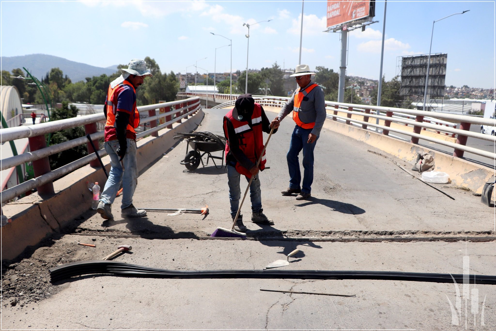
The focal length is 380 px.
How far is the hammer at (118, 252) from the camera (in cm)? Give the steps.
Edges: (101, 259), (131, 245)
True size parallel to the image plane ~ 33.1 cm
Apparent size = sqrt((131 - 101)**2 + (259 - 245)**2) = 33 px
Distance = focal length * true size / apparent size = 380 * 33.1 / 33 = 381.2 cm
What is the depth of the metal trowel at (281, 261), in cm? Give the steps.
Edges: (266, 268), (299, 250)
True size parallel to the image plane ~ 38.0 cm
Apparent size = sqrt((299 - 266)**2 + (268 - 250)**2) = 38 px
Distance = focal length * true size / apparent size = 380 * 38.0 / 38 = 380.0 cm
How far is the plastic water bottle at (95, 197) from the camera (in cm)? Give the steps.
Edges: (96, 181), (95, 209)
True size parallel to the image plane ~ 38.7 cm
Apparent size = sqrt((96 - 95)**2 + (209 - 181)**2) = 28 px
Distance = focal length * true size / apparent size = 380 * 38.7 / 28 = 525.2 cm
